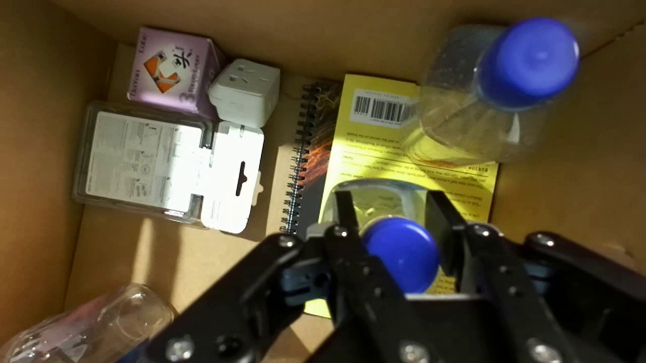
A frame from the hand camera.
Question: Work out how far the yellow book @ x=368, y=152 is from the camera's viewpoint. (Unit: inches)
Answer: approximately 12 in

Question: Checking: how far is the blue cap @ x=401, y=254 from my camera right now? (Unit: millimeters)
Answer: approximately 140 mm

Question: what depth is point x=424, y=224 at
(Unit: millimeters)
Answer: approximately 174 mm

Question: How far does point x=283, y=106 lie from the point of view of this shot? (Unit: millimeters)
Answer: approximately 349 mm

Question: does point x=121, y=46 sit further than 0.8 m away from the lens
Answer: no

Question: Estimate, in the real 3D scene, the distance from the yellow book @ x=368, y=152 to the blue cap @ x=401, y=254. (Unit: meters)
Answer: approximately 0.18 m

